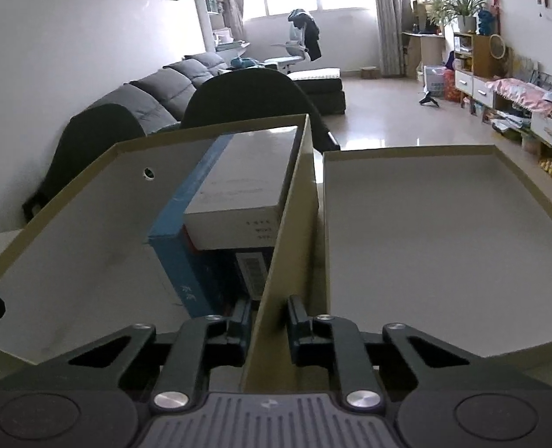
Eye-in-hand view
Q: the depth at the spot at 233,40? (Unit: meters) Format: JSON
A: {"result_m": 3.87}
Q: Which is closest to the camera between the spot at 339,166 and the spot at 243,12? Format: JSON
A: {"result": "spot at 339,166"}
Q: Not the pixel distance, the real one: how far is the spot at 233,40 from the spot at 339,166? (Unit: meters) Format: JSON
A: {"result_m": 4.27}
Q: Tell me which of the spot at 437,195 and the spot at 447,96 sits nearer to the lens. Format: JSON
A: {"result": "spot at 437,195"}
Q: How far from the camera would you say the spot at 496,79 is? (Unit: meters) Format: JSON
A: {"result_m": 2.10}
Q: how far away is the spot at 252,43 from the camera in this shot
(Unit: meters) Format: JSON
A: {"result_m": 4.04}
